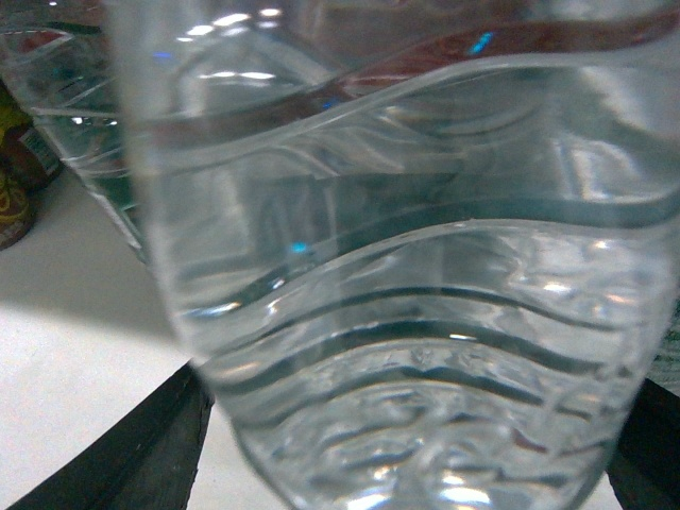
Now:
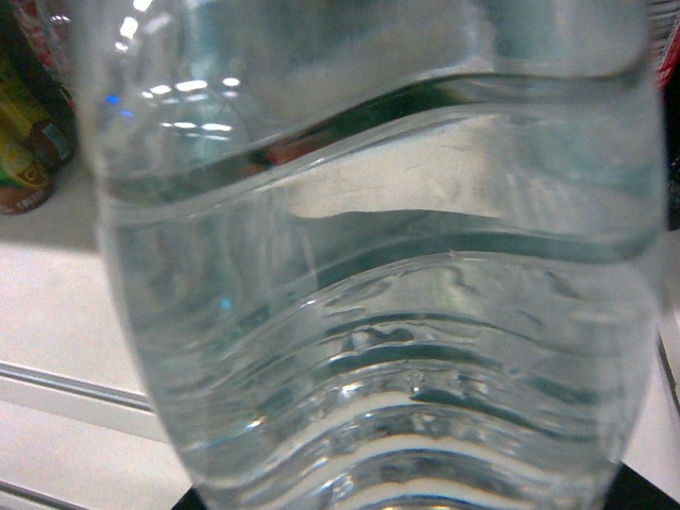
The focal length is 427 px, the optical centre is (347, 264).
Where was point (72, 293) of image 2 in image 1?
[54, 390]
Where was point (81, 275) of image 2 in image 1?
[68, 358]
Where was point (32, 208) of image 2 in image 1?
[7, 246]
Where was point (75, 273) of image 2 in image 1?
[60, 354]
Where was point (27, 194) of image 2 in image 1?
out of view
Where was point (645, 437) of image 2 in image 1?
out of view
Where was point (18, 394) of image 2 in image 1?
out of view
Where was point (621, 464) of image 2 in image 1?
on the gripper
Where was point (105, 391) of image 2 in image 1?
out of view
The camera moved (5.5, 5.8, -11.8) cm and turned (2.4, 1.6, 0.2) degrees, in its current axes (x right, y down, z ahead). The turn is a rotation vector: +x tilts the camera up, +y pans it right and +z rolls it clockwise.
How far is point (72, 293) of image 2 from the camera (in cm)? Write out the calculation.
Same point in image 1: (54, 390)
Lens distortion: small
With the camera's turn undone = (54, 390) rotated by (-2.4, -1.6, -0.2) degrees = (32, 414)
Disparity in y = 414 - 293 = 121 px
Pixels from centre = 414 - 264 = 150 px
Depth = (focal length * move down - pixels from centre * move ahead) / disparity = (427 * 5.8 - 150 * (-11.8)) / 121 = (2476.6 - (-1770)) / 121 = 4246.6 / 121 = 35.1 cm
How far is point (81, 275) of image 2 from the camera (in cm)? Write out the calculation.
Same point in image 1: (68, 358)
Lens distortion: small
With the camera's turn undone = (68, 358) rotated by (-2.4, -1.6, -0.2) degrees = (48, 380)
Disparity in y = 380 - 275 = 105 px
Pixels from centre = 380 - 264 = 116 px
Depth = (focal length * move down - pixels from centre * move ahead) / disparity = (427 * 5.8 - 116 * (-11.8)) / 105 = (2476.6 - (-1368.8)) / 105 = 3845.4 / 105 = 36.6 cm
